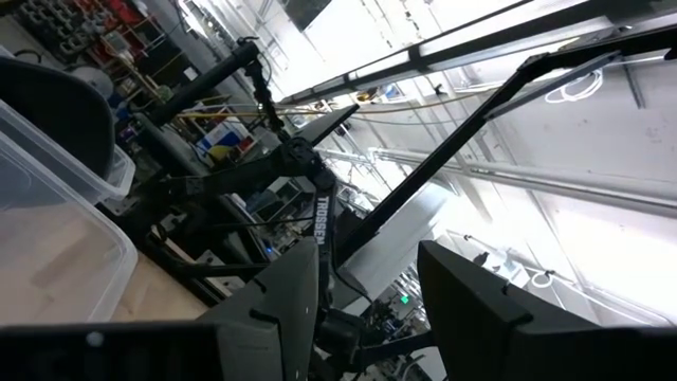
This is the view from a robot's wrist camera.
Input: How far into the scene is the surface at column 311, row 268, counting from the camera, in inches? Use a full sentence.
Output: Seen from the camera, the surface at column 311, row 268 lies at a depth of 3.4 inches.
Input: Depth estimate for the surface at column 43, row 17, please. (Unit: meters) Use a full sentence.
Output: Relative to the camera, the surface at column 43, row 17 sits at a depth of 2.833 meters.
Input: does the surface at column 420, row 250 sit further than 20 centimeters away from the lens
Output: no
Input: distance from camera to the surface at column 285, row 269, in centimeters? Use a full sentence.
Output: From the viewpoint of this photo, the surface at column 285, row 269 is 8.1 centimeters away.
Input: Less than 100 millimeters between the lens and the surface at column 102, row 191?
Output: no
